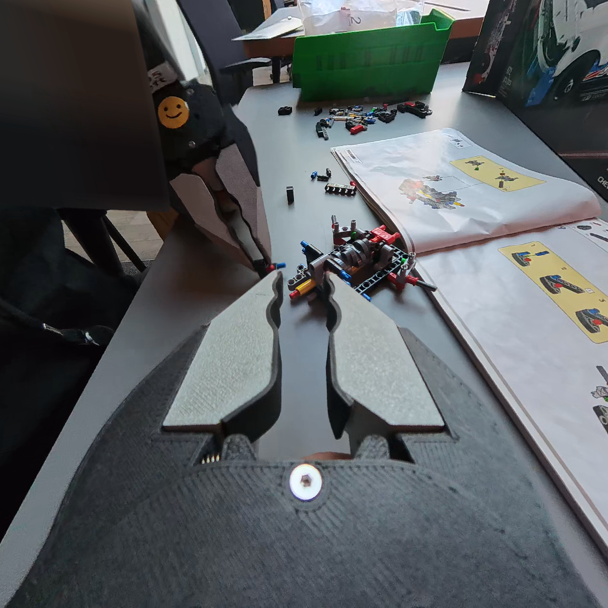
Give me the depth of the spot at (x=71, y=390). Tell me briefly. Somewhere near 23.6 centimetres.
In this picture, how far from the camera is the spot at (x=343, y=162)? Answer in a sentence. It's 37.0 centimetres away.
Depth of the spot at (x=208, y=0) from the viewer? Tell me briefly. Estimated at 120.6 centimetres.
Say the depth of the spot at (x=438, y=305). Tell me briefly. Roughly 20.9 centimetres from the viewpoint.
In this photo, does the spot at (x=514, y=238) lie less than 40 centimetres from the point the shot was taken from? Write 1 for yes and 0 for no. 1
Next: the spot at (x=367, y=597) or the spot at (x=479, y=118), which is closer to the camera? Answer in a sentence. Pretty sure it's the spot at (x=367, y=597).
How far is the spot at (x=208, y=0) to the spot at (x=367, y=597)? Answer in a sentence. I'd say 191.7 centimetres.
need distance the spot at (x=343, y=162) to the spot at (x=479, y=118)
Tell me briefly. About 26.2 centimetres, straight-line.
